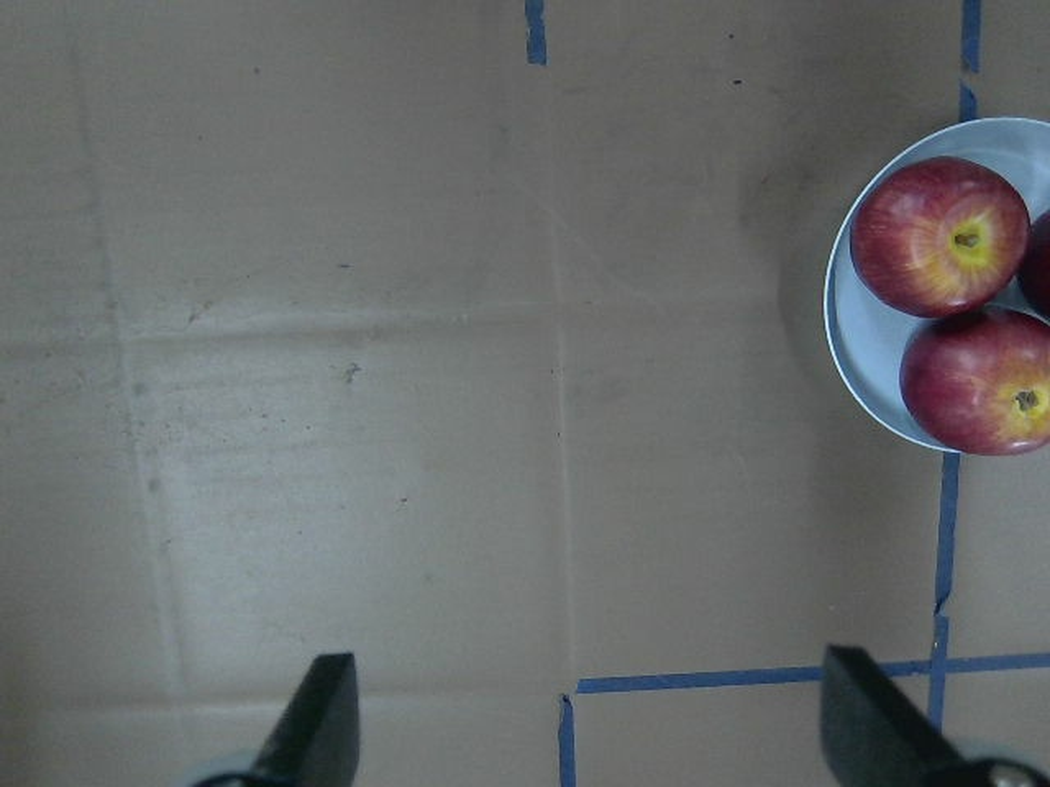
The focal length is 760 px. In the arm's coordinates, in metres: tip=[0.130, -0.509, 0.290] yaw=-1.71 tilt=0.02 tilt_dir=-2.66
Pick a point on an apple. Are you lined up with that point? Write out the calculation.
Apple: at (939, 233)
Spot straight below the gripper: (546, 434)
Gap right in the picture ≈ 0.185 m
Gap up in the picture ≈ 0.106 m
Picture right, in the arm's axes = (cos(yaw), sin(yaw)) = (cos(-1.71), sin(-1.71)) = (-0.139, -0.990)
Picture up, in the arm's axes = (-sin(yaw), cos(yaw)) = (0.990, -0.139)
Move = gap right · picture right + gap up · picture up = 0.185 · (-0.139, -0.990) + 0.106 · (0.990, -0.139) = (0.079, -0.198) m
Target = tip + move = (0.130, -0.509) + (0.079, -0.198) = (0.209, -0.707) m
Distance to move = √(0.079² + (-0.198)²) = 0.213 m
Lined up (within 0.02 m)? 0.213 ≥ 0.02, so no
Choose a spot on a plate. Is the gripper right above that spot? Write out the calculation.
Plate: at (870, 335)
Spot straight below the gripper: (546, 434)
Gap right in the picture ≈ 0.184 m
Gap up in the picture ≈ 0.055 m
Picture right, in the arm's axes = (cos(yaw), sin(yaw)) = (cos(-1.71), sin(-1.71)) = (-0.139, -0.990)
Picture up, in the arm's axes = (-sin(yaw), cos(yaw)) = (0.990, -0.139)
Move = gap right · picture right + gap up · picture up = 0.184 · (-0.139, -0.990) + 0.055 · (0.990, -0.139) = (0.029, -0.190) m
Target = tip + move = (0.130, -0.509) + (0.029, -0.190) = (0.159, -0.699) m
Distance to move = √(0.029² + (-0.190)²) = 0.192 m
Lined up (within 0.02 m)? 0.192 ≥ 0.02, so no
